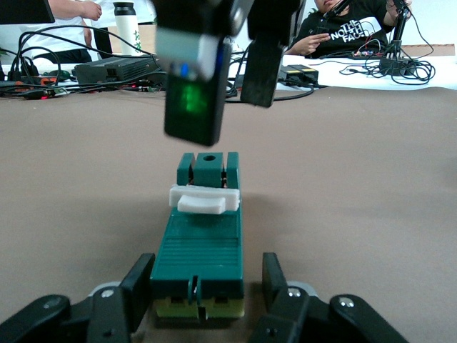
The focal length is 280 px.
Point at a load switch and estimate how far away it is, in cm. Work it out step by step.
Position in the image: (200, 246)
Edge pixels: (162, 238), (242, 236)
Span in the image = sqrt((242 - 162)^2 + (238 - 236)^2) = 80 px
Actual span: about 4.3 cm
Distance from the camera = focal length * actual span / span in the image = 280 * 4.3 / 80 = 15.1 cm
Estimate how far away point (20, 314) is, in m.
0.098
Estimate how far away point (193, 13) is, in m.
0.101
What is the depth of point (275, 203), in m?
0.227
